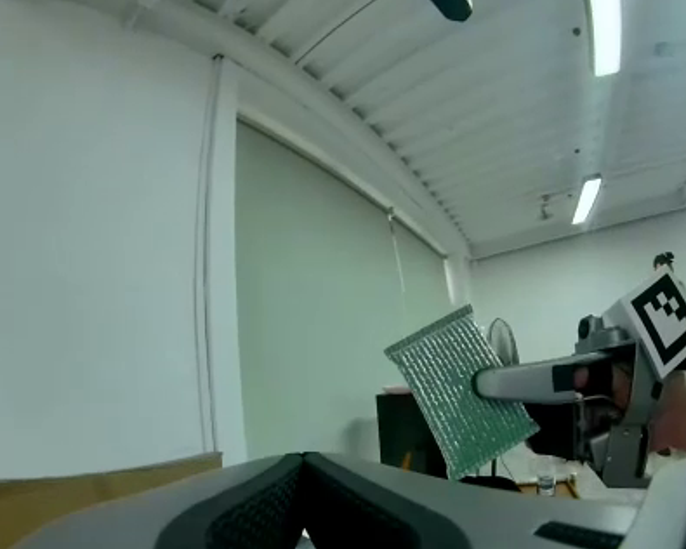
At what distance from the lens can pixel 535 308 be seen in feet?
11.47

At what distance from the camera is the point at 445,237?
354.2cm

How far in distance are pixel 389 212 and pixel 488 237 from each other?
7.292 ft

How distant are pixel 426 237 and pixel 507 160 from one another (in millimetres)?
1267

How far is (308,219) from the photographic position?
5.278 ft

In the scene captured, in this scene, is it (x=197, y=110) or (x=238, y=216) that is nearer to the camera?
(x=197, y=110)

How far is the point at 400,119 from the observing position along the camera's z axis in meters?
2.00

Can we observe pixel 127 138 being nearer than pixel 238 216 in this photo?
Yes

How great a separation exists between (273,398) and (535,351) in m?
3.85

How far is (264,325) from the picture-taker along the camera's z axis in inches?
43.94

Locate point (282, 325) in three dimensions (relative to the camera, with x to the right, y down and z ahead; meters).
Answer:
(-0.286, 0.239, 1.200)

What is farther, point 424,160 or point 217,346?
point 424,160

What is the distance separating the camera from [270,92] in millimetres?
1380

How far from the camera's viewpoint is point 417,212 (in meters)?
2.94

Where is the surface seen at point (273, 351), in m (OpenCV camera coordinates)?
(-0.309, 0.344, 1.109)

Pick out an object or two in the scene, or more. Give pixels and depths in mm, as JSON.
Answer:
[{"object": "scrubber", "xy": [461, 391], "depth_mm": 197}]

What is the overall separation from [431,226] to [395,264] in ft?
3.61

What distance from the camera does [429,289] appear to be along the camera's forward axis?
304.0 centimetres
